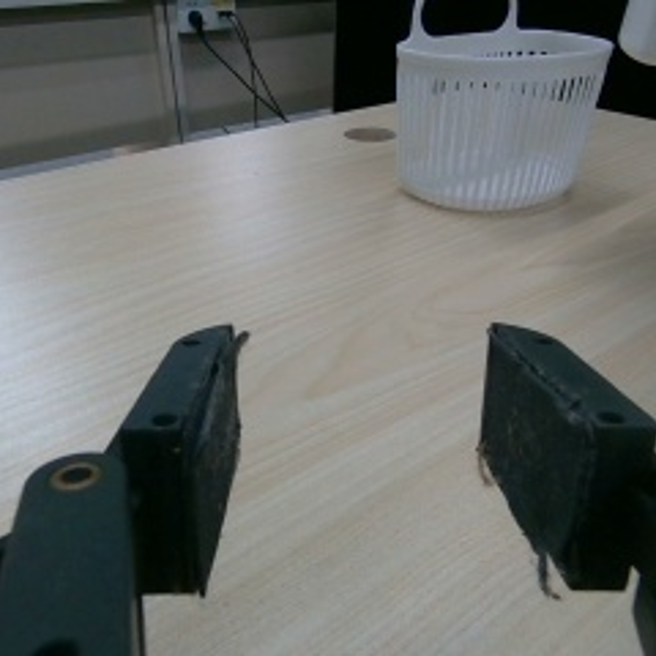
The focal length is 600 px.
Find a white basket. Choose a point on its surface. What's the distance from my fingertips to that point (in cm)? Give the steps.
Where the fingertips would meet: at (367, 367), depth ≈ 11.4 cm
White basket: at (498, 88), depth ≈ 33.6 cm
Forward = object depth − fingertip depth = 33.6 − 11.4 = 22.2 cm
Right of the fingertips ≈ 9.3 cm
Down from the fingertips ≈ -14.4 cm
Distance = √(forward² + right² + down²) = √(22.2² + 9.3² + (-14.4)²) = 28.0 cm
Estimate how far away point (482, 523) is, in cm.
18.2
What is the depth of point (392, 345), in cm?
26.3
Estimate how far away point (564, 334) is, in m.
0.271
